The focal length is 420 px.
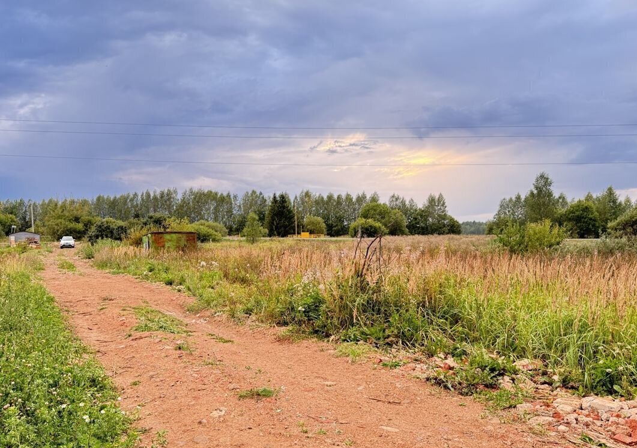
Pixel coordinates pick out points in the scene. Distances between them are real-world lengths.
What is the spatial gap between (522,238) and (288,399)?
42.1 feet

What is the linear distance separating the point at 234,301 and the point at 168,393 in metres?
4.51

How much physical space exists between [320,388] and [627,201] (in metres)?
76.8

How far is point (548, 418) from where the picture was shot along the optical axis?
3843 millimetres

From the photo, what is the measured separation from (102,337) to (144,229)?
72.4ft

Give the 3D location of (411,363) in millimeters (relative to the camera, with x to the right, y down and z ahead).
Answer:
(1150, 1735, 5324)

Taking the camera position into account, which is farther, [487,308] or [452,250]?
[452,250]

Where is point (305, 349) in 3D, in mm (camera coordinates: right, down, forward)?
(-193, 1829, 6148)

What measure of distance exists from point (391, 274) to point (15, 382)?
17.0ft

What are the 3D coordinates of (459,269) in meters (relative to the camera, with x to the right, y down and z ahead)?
(2.44, 0.80, 7.46)

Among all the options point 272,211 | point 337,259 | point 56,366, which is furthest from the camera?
point 272,211

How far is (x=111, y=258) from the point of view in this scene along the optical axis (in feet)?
63.0

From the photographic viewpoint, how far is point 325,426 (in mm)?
3608

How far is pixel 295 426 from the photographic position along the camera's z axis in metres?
3.59

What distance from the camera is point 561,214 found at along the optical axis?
1957 inches

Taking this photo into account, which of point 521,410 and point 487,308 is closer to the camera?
point 521,410

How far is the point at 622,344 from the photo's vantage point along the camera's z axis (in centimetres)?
482

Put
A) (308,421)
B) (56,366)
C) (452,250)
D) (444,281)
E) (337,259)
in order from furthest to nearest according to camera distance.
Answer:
(452,250), (337,259), (444,281), (56,366), (308,421)

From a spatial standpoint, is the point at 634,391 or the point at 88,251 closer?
the point at 634,391

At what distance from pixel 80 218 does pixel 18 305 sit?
65351mm

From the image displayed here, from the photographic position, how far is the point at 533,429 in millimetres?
3674

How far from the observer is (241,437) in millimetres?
3372

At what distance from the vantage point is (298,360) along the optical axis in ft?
18.5
